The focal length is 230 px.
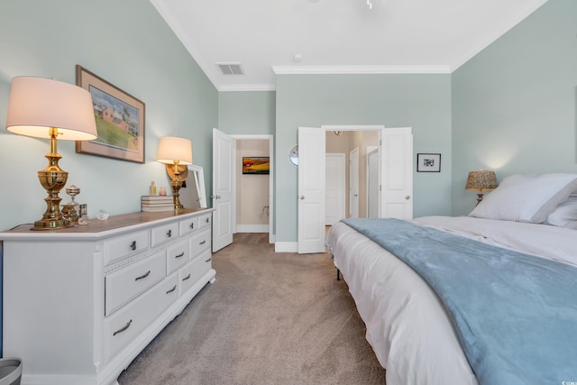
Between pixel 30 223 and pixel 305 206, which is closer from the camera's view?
pixel 30 223

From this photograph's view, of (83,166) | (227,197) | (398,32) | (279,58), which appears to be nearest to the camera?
(83,166)

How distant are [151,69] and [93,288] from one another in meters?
2.17

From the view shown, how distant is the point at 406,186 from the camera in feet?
11.8

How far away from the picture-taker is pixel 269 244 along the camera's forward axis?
4273 mm

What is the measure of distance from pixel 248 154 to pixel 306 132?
2405 millimetres

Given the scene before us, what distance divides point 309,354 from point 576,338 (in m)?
1.23

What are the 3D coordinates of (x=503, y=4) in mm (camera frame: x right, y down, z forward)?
(2323, -2036, 2438)

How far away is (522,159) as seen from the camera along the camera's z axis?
2.48 metres

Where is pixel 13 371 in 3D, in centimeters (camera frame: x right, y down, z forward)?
(-123, 80, 101)

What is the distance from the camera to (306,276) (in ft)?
8.71

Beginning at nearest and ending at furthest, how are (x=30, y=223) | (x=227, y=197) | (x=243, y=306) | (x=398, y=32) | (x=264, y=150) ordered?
(x=30, y=223) → (x=243, y=306) → (x=398, y=32) → (x=227, y=197) → (x=264, y=150)

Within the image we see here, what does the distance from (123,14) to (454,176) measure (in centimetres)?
454

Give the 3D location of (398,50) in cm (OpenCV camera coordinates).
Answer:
(159, -205, 324)

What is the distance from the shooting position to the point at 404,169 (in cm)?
361

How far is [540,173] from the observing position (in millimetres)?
2287

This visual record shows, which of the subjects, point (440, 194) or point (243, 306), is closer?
point (243, 306)

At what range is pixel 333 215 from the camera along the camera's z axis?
6430 mm

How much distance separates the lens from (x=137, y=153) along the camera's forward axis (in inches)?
81.6

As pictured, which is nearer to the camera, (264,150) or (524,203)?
(524,203)

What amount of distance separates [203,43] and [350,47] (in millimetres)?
2043

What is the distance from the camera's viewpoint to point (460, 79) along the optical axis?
3439 mm

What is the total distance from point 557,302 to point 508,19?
3517 millimetres
